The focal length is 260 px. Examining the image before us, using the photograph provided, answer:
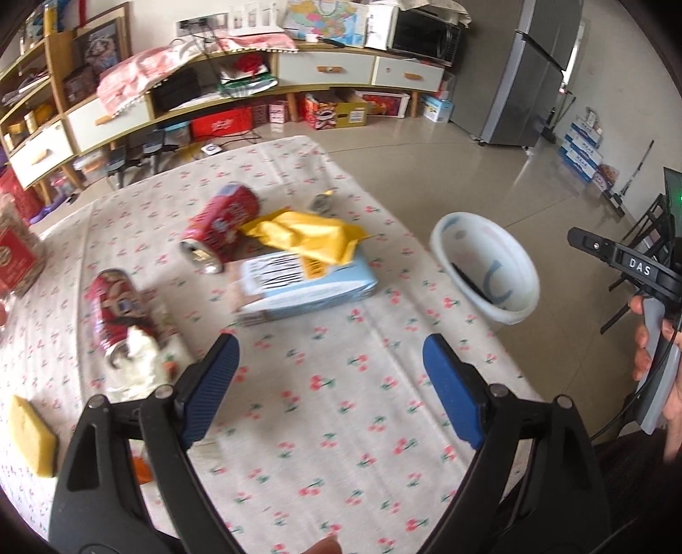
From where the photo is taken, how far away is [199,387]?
74 mm

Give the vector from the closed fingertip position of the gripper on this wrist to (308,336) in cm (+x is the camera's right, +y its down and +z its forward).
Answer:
(-1.8, 2.3, 8.9)

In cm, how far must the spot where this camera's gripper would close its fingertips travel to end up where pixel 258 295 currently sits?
8.8

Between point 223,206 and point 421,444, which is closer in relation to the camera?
point 421,444

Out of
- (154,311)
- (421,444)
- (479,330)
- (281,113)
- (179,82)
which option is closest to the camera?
(421,444)

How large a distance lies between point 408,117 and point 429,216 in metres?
0.926

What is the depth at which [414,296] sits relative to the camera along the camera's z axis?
0.256 meters

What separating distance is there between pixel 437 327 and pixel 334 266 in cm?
12.0

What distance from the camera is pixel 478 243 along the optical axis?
0.399m

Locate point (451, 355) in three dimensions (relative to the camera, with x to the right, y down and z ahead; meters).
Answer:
(0.047, 0.034, 0.091)

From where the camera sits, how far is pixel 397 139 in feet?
3.742

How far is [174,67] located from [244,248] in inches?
36.88

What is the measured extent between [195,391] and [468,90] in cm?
180.0

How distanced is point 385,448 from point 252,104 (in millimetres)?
1296

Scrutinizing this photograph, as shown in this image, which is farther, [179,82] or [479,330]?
[179,82]

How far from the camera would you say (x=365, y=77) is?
102.9cm

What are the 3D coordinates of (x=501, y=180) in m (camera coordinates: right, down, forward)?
(0.878, -0.446, 1.079)

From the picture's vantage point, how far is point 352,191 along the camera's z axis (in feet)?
1.140

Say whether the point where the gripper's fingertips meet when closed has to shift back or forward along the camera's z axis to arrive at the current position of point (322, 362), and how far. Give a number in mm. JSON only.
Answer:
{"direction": "forward", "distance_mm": 76}

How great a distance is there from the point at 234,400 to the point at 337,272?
13.5 centimetres

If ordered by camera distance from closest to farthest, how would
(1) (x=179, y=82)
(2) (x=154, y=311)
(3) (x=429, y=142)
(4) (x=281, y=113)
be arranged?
(2) (x=154, y=311), (1) (x=179, y=82), (4) (x=281, y=113), (3) (x=429, y=142)

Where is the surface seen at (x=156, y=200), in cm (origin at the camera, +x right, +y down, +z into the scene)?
(-24.2, -9.5, 30.0)

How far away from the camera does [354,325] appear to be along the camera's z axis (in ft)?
0.747

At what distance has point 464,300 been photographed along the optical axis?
0.259 meters

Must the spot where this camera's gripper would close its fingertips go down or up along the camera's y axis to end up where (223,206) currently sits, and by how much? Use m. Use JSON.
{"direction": "up", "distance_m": 0.094}

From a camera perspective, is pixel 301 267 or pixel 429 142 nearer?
pixel 301 267

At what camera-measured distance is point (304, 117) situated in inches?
44.69
